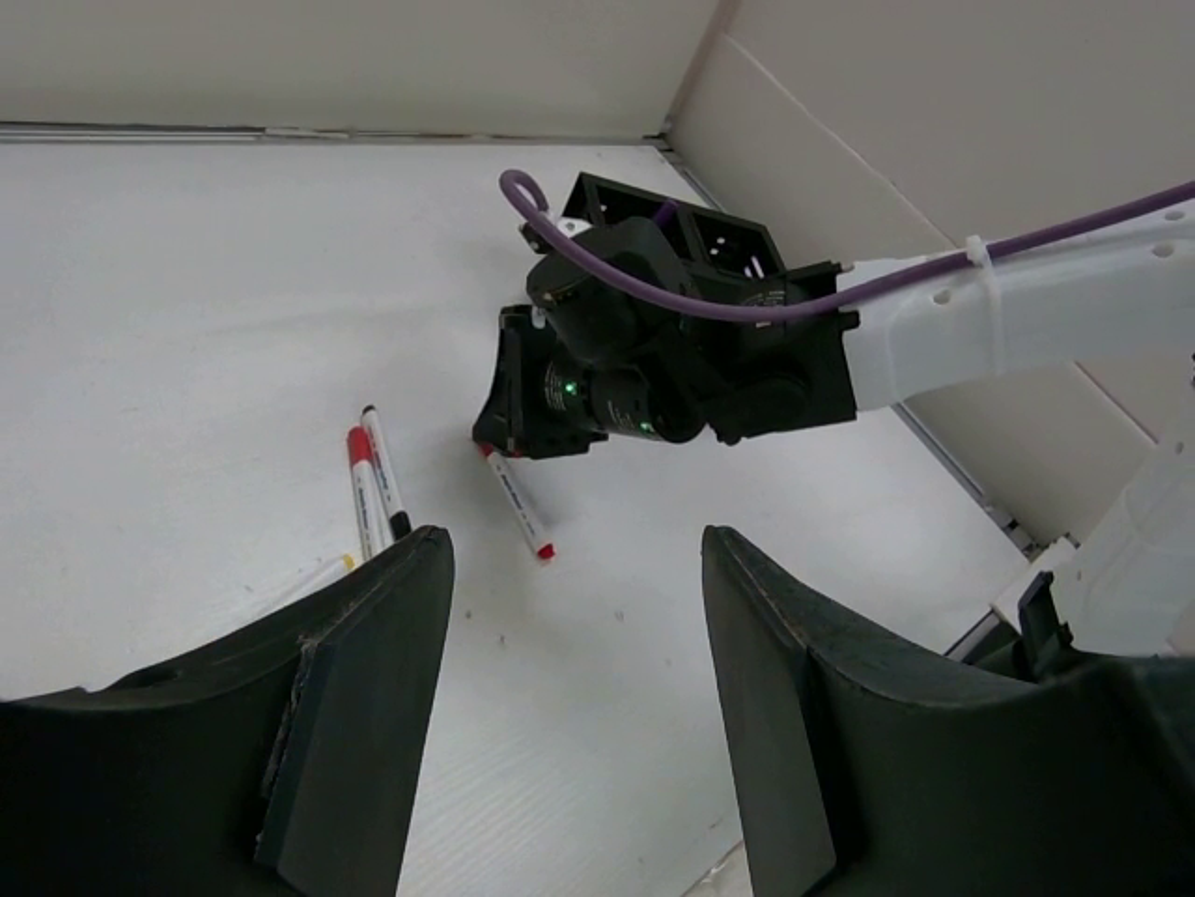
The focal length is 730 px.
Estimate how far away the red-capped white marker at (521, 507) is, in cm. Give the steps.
Physical span ~ 9.9 cm
Endpoints: (490, 445), (548, 559)
Span in the image = sqrt((548 - 490)**2 + (559 - 445)**2) = 128 px
Distance = focal length * physical span / span in the image = 730 * 9.9 / 128 = 56.5 cm
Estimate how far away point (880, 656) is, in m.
0.079
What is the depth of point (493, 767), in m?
0.420
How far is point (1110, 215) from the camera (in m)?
0.323
